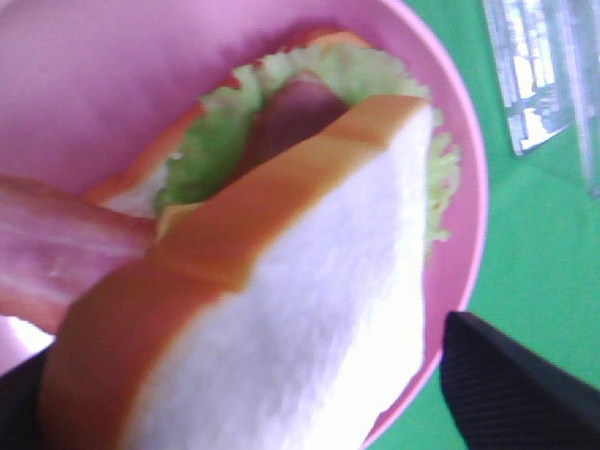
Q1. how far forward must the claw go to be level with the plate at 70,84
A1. approx. 48 millimetres

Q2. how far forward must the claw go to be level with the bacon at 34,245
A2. approx. 29 millimetres

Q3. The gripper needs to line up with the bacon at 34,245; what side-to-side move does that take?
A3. left 68 millimetres

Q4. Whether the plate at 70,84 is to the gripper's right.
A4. no

